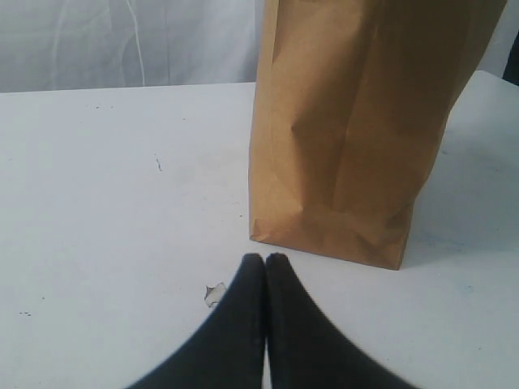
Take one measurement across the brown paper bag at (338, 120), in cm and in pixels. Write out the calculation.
Physical size ≈ 14.4 cm
Edges: (253, 111), (442, 133)
Apparent size = √((442 - 253)² + (133 - 111)²) = 190 px
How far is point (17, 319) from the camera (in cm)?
28.5
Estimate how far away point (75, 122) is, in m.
0.574
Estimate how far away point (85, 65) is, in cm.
70.7
